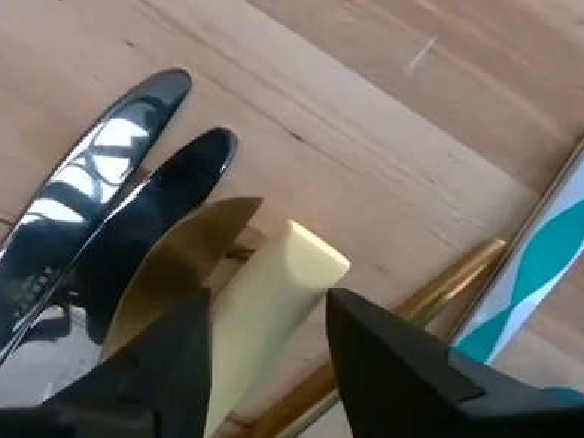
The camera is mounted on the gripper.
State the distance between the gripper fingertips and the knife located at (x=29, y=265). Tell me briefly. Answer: About 6.0 centimetres from the knife located at (x=29, y=265).
